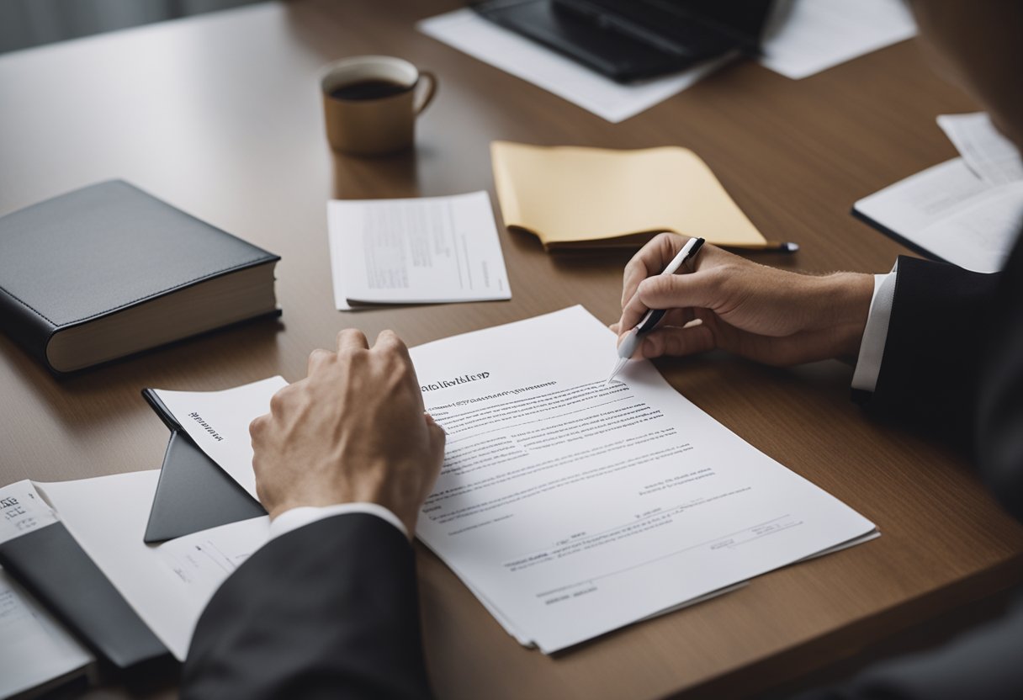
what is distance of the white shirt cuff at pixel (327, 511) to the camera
30.1 inches
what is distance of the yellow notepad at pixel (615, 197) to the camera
43.5 inches
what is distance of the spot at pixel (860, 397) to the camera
35.7 inches
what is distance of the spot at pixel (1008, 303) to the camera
27.7 inches
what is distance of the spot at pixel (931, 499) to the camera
33.1 inches
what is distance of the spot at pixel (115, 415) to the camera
34.4 inches
